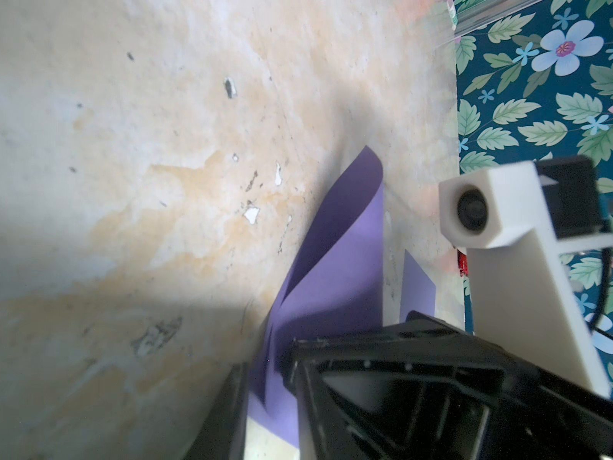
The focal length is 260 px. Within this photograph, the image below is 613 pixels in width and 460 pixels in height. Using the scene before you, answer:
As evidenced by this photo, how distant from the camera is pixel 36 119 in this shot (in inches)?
2.12

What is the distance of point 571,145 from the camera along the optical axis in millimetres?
553

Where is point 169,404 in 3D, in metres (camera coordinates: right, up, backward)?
(-0.043, -0.052, -0.077)

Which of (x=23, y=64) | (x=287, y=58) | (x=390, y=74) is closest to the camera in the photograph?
(x=23, y=64)

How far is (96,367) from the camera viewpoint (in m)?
0.06

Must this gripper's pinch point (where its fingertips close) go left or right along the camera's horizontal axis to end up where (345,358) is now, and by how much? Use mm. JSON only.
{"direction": "right", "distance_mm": 26}

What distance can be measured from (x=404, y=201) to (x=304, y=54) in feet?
0.58

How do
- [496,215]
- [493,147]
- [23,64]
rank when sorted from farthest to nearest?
1. [493,147]
2. [496,215]
3. [23,64]

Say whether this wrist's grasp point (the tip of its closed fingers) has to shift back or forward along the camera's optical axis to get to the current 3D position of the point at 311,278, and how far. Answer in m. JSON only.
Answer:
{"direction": "forward", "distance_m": 0.028}

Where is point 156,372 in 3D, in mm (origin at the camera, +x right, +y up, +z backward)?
(-46, -41, -74)

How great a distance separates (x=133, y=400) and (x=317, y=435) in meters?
0.05

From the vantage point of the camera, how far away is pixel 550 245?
97 mm

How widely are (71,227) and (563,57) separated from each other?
2.598 feet

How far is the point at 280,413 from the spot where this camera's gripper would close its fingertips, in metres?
0.03

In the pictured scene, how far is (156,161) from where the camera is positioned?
76 millimetres

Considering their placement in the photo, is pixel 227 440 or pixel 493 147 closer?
pixel 227 440

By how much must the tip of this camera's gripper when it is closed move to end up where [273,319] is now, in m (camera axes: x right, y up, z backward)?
(-0.004, 0.014, -0.017)

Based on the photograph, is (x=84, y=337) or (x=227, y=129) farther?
(x=227, y=129)

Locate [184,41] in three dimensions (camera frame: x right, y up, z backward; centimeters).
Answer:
(-4.3, 6.1, -8.5)

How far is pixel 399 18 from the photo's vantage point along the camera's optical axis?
0.29 meters

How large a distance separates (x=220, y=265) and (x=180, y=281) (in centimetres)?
1.6

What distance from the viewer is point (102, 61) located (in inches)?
2.56

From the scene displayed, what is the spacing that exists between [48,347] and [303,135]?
0.13 m

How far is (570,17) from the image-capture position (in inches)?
21.24

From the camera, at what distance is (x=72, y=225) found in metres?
0.06

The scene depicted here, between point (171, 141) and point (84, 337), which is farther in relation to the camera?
point (171, 141)

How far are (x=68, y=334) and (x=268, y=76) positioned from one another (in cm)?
11.6
